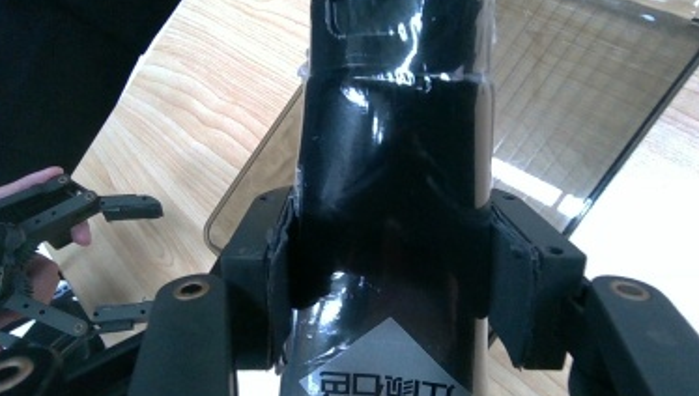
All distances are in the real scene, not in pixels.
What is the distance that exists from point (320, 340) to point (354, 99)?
0.05 meters

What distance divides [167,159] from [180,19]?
146 millimetres

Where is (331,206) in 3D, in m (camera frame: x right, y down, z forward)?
(-0.003, 0.002, 0.079)

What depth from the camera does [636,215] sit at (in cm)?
21.4

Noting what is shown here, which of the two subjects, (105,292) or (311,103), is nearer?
(311,103)

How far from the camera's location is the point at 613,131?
8.89 inches

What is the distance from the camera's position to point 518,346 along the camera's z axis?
0.08m

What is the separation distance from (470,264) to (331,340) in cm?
3.1

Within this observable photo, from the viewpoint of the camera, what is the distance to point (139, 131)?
39.1 cm

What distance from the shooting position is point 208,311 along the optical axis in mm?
63

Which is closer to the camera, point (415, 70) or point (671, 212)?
point (415, 70)

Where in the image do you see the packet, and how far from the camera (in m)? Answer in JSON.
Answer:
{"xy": [393, 174], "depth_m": 0.076}

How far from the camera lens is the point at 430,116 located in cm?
7.5

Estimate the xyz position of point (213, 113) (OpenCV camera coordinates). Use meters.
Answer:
(-0.118, -0.075, 0.354)

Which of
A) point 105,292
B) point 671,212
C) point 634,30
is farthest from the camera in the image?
point 105,292

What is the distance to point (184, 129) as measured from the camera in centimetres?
36.7

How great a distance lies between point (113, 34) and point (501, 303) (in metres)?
1.25

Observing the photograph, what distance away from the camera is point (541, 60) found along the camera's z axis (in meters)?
0.25
